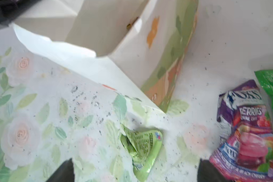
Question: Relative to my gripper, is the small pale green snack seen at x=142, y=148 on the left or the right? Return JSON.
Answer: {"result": "right"}

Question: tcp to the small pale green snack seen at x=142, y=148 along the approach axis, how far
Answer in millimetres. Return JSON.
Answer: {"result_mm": 158}

